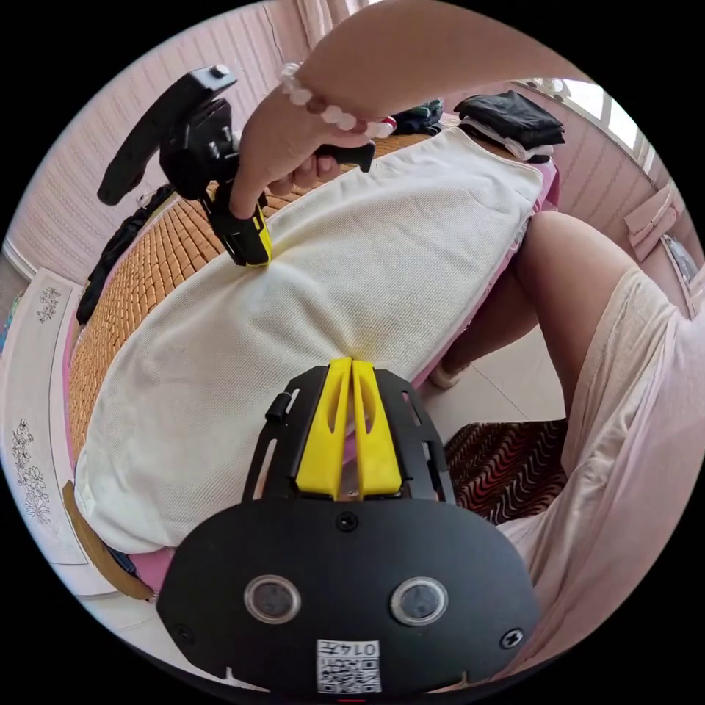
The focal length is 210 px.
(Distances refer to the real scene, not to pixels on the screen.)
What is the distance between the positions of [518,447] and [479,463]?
3.84 inches

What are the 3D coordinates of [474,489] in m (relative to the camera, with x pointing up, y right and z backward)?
(-0.214, 0.198, -0.268)

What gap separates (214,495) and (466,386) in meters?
0.72

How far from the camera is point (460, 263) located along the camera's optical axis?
16.6 centimetres

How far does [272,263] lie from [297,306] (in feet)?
0.21

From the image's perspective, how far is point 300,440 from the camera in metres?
0.07

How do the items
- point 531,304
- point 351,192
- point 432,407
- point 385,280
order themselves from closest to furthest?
1. point 385,280
2. point 351,192
3. point 531,304
4. point 432,407

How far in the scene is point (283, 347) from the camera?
0.16 meters

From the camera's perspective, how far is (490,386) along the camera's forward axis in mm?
635

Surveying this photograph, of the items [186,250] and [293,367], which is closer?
[293,367]

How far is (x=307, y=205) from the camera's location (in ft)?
0.67

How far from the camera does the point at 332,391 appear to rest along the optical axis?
0.328ft

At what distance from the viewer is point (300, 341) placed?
16.1cm

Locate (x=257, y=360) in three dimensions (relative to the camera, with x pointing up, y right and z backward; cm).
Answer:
(0.0, -8.0, -16.0)

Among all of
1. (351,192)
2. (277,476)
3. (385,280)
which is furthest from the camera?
(351,192)

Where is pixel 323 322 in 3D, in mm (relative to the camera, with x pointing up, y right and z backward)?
(29, -25, -161)

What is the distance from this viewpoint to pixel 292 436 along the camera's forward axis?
7.4 centimetres

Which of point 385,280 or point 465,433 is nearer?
point 385,280

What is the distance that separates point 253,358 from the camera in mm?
160

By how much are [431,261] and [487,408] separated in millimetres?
643

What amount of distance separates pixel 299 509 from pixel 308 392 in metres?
0.05

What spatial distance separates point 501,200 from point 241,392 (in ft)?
1.28

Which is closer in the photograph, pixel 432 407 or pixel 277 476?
pixel 277 476
